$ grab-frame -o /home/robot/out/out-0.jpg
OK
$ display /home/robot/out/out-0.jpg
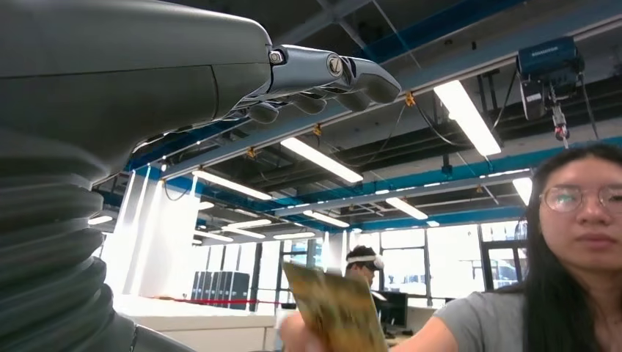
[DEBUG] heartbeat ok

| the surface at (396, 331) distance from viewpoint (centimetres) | 245 |
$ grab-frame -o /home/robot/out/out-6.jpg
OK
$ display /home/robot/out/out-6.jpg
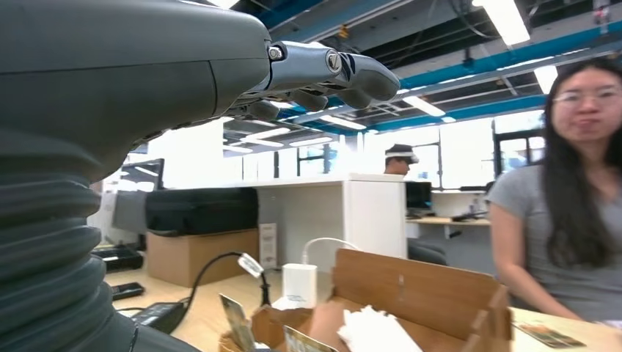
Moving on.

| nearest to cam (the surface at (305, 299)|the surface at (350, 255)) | surface at (350, 255) |
